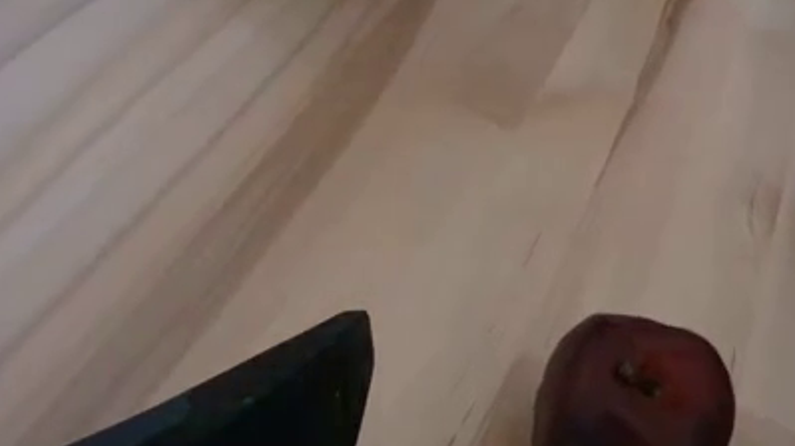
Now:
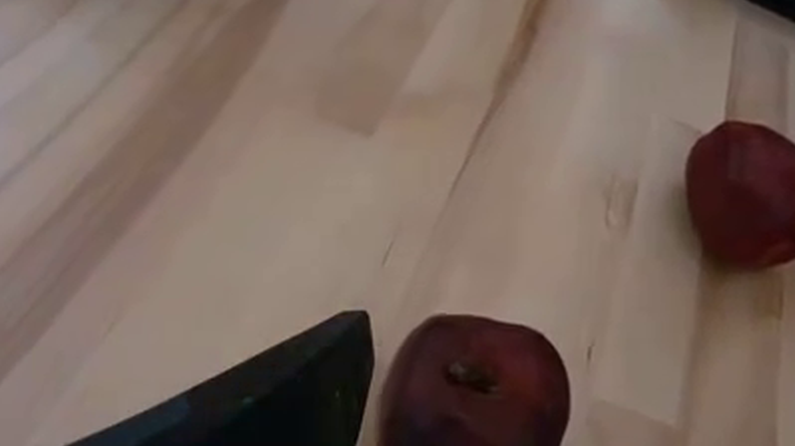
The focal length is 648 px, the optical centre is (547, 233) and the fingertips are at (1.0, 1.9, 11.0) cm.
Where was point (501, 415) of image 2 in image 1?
[666, 418]
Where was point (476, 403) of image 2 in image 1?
[642, 405]
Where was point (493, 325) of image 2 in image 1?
[658, 327]
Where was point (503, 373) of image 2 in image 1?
[668, 375]
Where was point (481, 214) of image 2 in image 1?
[623, 214]
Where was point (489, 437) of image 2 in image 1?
[654, 439]
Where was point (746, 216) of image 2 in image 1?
out of view
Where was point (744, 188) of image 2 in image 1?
out of view
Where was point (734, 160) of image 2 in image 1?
out of view
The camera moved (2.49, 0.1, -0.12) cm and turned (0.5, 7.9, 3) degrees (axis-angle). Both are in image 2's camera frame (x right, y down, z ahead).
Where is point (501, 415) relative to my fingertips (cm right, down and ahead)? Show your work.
Match in image 1: (666, 418)
Lens distortion: small
With the camera's turn undone = (666, 418) rotated by (-0.5, -7.9, -3) degrees = (585, 417)
Shift in x = 585 - 501 = 84 px
Pixels from centre = 585 - 547 = 38 px
Depth = (focal length × move right - pixels from centre × move ahead) / shift = (648 × 2.49 - 38 × (-0.12)) / 84 = (1613.52 - (-4.56)) / 84 = 1618.08 / 84 = 19.3 cm
Right of the camera = (x - centre x) × depth / focal length = (501 - 547) × 19.3 / 648 = -1.4 cm
Down from the camera = (y - centre y) × depth / focal length = (415 - 233) × 19.3 / 648 = 5.4 cm
From the fingertips = (right, down, depth) - fingertips = (-1.4, 5.4, 19.3) - (1.0, 1.9, 11.0) = (-2.4, 3.5, 8.3) cm
Would closing now pinch that exact spot? no
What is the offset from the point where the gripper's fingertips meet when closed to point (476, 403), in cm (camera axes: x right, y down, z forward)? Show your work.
Match in image 1: (642, 405)
Lens distortion: small
With the camera's turn undone = (642, 405) rotated by (-0.5, -7.9, -3) degrees = (561, 406)
Shift in x = 561 - 476 = 85 px
Pixels from centre = 561 - 547 = 14 px
Depth = (focal length × move right - pixels from centre × move ahead) / shift = (648 × 2.49 - 14 × (-0.12)) / 85 = (1613.52 - (-1.68)) / 85 = 1615.2 / 85 = 19.0 cm
Right of the camera = (x - centre x) × depth / focal length = (476 - 547) × 19.0 / 648 = -2.1 cm
Down from the camera = (y - centre y) × depth / focal length = (403 - 233) × 19.0 / 648 = 5.0 cm
From the fingertips = (right, down, depth) - fingertips = (-2.1, 5.0, 19.0) - (1.0, 1.9, 11.0) = (-3.1, 3.1, 8.0) cm
Would closing now pinch that exact spot? no
